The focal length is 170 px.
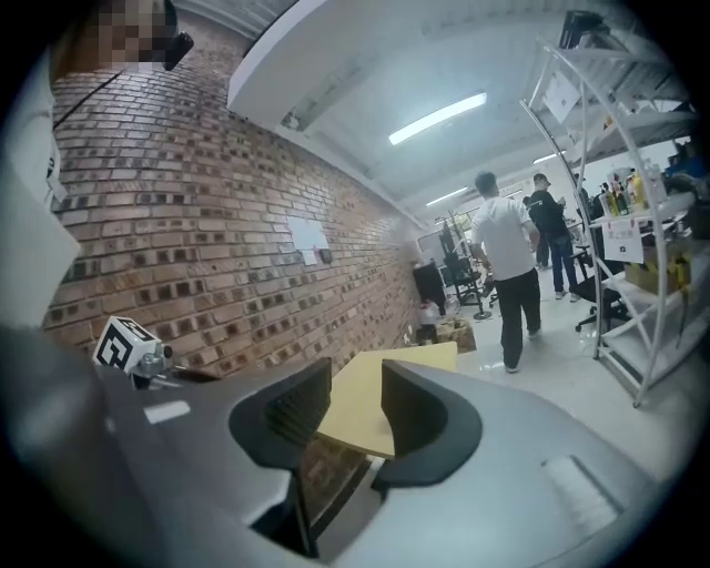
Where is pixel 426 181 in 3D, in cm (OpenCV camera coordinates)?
(162.2, -220.9, 341.6)

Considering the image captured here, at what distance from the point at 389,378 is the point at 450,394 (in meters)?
0.044

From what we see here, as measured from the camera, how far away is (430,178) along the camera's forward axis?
3.337m

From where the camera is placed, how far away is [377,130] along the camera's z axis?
5.702 feet

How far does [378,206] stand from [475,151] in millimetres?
2567

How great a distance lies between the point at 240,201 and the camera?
0.674m

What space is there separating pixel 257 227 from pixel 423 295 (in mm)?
2643

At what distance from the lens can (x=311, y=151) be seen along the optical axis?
132.7cm

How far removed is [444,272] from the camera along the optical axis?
3575mm

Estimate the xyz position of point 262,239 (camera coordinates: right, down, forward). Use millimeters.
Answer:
(-455, -181, 738)

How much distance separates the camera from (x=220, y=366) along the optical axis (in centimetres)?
44.1

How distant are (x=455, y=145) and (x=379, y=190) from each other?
1656mm

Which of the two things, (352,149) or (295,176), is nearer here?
(295,176)

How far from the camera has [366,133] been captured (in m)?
1.756

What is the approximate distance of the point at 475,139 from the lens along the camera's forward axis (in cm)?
211.9

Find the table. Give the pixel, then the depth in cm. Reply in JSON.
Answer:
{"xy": [361, 414], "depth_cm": 49.7}

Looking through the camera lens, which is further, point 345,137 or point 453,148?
point 453,148

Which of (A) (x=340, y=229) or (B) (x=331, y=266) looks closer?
(B) (x=331, y=266)
